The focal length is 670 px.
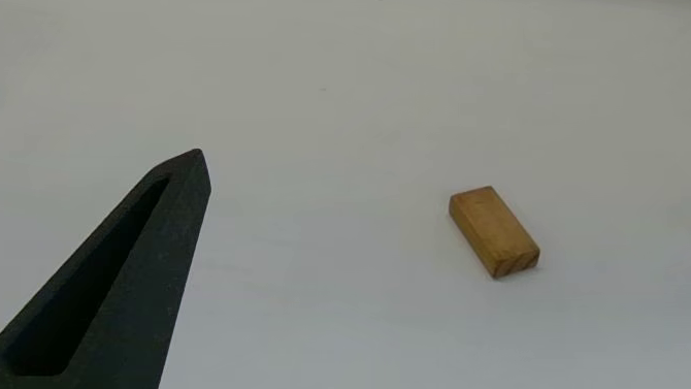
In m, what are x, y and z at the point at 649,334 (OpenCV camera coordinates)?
(0.153, 0.071, 0.323)

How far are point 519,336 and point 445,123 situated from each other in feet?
0.631

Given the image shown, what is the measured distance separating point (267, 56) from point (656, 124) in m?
0.308

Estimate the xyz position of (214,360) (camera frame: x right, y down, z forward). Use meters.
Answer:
(-0.061, 0.078, 0.319)

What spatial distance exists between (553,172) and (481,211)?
0.269 feet

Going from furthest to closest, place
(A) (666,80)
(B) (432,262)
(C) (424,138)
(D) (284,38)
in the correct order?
(D) (284,38), (A) (666,80), (C) (424,138), (B) (432,262)

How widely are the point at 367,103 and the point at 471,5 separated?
0.202 m

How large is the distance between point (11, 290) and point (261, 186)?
5.76 inches

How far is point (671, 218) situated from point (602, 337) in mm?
113

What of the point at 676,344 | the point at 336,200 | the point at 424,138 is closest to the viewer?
the point at 676,344

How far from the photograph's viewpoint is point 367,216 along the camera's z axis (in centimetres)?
39.7

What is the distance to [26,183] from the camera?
16.76 inches

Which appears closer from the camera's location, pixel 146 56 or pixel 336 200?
pixel 336 200

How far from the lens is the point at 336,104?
19.43 inches

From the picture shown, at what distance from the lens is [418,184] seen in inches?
16.57

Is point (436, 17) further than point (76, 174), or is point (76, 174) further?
point (436, 17)

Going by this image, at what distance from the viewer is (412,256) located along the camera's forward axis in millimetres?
370

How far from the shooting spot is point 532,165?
0.435m

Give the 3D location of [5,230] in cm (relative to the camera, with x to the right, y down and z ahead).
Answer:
(-19.1, 2.0, 39.2)

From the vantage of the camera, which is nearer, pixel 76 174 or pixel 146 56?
pixel 76 174

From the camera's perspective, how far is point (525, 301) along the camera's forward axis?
34.2 centimetres

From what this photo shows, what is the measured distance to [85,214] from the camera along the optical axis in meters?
0.402

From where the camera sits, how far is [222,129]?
471 mm
